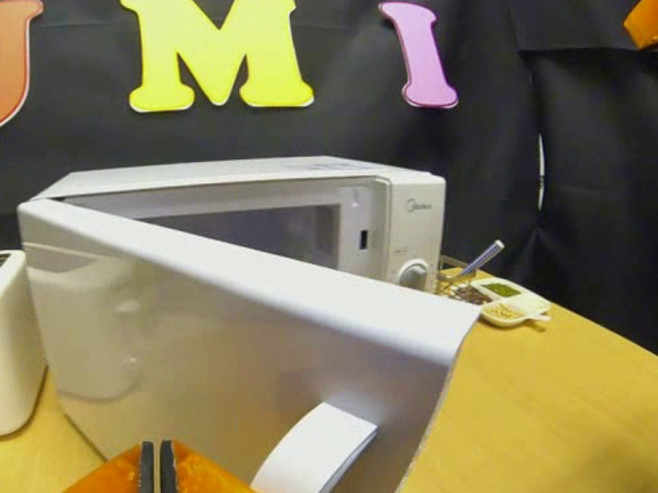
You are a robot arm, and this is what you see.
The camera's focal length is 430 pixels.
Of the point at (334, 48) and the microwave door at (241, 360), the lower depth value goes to the microwave door at (241, 360).
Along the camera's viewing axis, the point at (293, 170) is 41.9 cm out.
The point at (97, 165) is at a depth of 60.9 cm.
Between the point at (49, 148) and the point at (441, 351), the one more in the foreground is the point at (441, 351).
